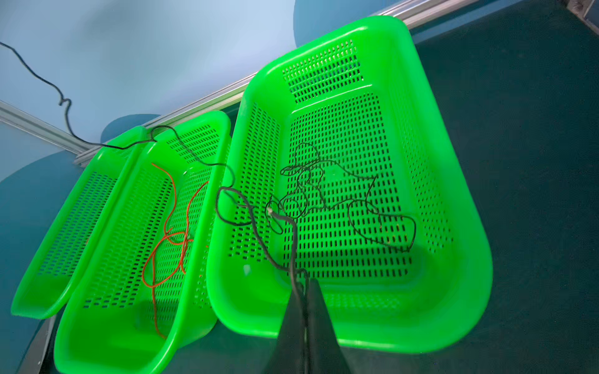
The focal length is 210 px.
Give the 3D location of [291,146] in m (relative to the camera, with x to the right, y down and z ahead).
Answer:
(-0.015, -0.051, 0.395)

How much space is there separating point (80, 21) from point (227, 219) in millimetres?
487

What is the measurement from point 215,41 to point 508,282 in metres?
0.554

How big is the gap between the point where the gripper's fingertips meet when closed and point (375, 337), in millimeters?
98

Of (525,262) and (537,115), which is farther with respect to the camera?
(537,115)

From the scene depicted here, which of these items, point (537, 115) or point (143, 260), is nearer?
point (537, 115)

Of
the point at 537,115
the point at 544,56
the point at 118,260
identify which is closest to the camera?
the point at 537,115

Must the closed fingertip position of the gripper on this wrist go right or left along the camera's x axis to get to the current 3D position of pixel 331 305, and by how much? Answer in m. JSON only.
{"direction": "right", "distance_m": 0.031}

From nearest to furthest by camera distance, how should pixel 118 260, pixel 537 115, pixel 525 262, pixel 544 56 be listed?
pixel 525 262
pixel 537 115
pixel 544 56
pixel 118 260

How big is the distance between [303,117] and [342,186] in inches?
6.71

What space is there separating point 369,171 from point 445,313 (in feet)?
0.619

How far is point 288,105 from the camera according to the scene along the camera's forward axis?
41.8 cm

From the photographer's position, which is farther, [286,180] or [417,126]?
[286,180]

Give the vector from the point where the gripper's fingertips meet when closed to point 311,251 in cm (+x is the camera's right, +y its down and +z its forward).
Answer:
(1.6, 4.8, 19.7)

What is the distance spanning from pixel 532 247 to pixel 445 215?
117 millimetres

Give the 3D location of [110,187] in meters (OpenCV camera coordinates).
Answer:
(-0.545, 0.032, 0.601)

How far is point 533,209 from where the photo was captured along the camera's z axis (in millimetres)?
218

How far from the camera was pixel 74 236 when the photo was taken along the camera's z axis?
20.48 inches

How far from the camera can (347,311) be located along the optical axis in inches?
7.44

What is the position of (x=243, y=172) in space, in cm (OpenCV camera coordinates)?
(-8.4, -0.5, 31.5)

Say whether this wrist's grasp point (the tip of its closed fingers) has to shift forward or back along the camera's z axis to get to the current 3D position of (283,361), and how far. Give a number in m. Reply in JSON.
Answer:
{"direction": "back", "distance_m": 0.038}

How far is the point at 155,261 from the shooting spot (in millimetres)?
427

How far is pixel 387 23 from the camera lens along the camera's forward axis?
11.31 inches

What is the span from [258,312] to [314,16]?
430 mm

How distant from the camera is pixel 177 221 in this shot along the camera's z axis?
456mm

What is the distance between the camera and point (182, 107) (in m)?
0.559

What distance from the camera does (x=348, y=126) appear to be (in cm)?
35.9
